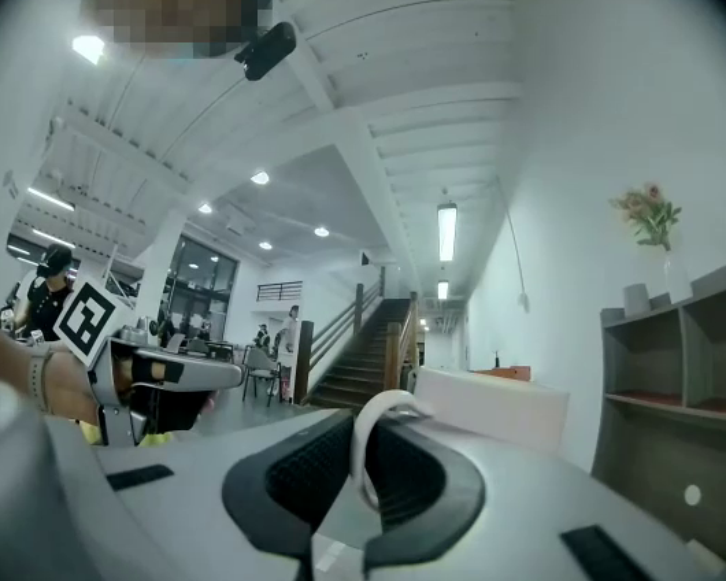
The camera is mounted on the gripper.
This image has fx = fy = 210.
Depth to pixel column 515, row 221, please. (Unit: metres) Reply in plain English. Pixel column 515, row 221 is at a depth of 1.476 m.
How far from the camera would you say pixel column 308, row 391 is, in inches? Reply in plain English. Looking through the camera, pixel column 308, row 391 is about 119.3 in away.
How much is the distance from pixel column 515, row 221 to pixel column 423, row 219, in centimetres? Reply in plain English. A straight line from pixel column 515, row 221 to pixel column 423, row 219 would be 134.1 cm long.
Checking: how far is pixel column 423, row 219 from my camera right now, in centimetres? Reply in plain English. The camera is separated from pixel column 423, row 219 by 268.6 cm.
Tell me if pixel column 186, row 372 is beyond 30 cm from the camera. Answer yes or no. No
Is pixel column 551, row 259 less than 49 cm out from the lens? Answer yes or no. No
